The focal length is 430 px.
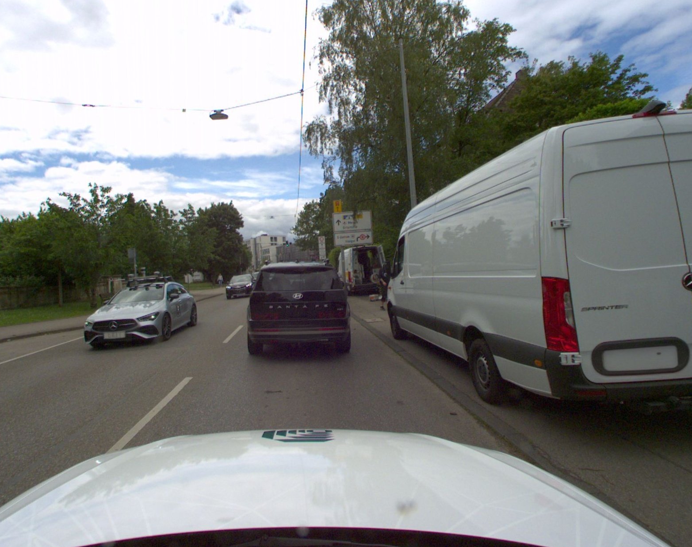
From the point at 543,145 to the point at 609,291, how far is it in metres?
1.25

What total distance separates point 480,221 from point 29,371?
7.82m

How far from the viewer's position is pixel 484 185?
4.75m

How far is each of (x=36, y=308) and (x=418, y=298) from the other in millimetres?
25091

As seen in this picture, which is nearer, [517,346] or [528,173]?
[528,173]

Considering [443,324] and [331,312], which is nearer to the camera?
[443,324]

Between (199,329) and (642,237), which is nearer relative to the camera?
(642,237)

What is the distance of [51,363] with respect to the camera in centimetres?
784

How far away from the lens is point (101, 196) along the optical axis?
19.6 m

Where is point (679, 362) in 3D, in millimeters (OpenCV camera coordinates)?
(2484, 663, 3624)

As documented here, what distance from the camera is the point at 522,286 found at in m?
3.97

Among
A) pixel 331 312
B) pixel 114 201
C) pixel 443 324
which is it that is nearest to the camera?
pixel 443 324

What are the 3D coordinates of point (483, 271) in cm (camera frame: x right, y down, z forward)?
(139, -3, 470)

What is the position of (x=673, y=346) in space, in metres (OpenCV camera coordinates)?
(2.45, 0.55, 3.64)

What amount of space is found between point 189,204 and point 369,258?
16823mm

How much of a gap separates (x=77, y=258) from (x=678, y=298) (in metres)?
22.5

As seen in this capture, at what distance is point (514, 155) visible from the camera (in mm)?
4183

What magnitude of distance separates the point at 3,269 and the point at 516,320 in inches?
1191

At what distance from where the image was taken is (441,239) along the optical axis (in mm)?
5999

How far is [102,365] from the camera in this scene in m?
7.12

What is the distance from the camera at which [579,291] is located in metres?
3.59

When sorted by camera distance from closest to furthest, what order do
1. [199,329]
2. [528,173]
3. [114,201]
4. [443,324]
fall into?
[528,173], [443,324], [199,329], [114,201]

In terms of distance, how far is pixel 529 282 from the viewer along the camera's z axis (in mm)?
3845
